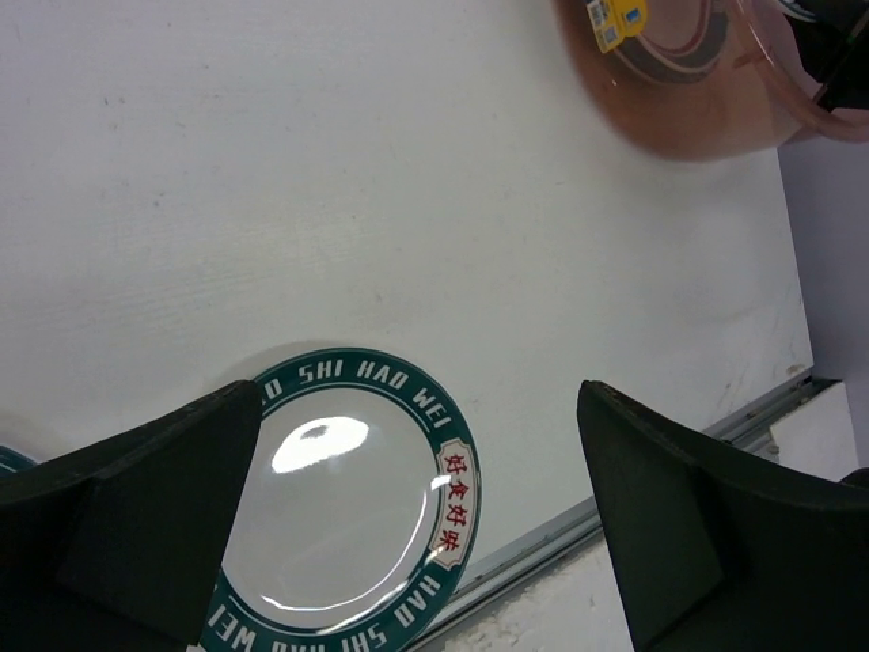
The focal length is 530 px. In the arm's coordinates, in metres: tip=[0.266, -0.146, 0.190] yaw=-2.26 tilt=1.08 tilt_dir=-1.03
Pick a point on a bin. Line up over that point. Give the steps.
Bin: pixel (691, 95)
Where the gripper would land: (257, 387)
Offset right in the picture ~ 0.322 m
Offset up in the picture ~ 0.238 m
Picture right, in the arm's axes = (cos(yaw), sin(yaw)) = (cos(-2.26), sin(-2.26)) = (-0.636, -0.772)
Picture up, in the arm's axes = (-sin(yaw), cos(yaw)) = (0.772, -0.636)
Move = offset right * picture right + offset up * picture up = 0.322 * (-0.636, -0.772) + 0.238 * (0.772, -0.636) = (-0.021, -0.400) m
New position = tip + move = (0.266, -0.146) + (-0.021, -0.400) = (0.245, -0.546) m
Distance to move = sqrt((-0.021)**2 + (-0.400)**2) = 0.401 m
Lined up before the move (within 0.02 m)? 0.401 >= 0.02, so no
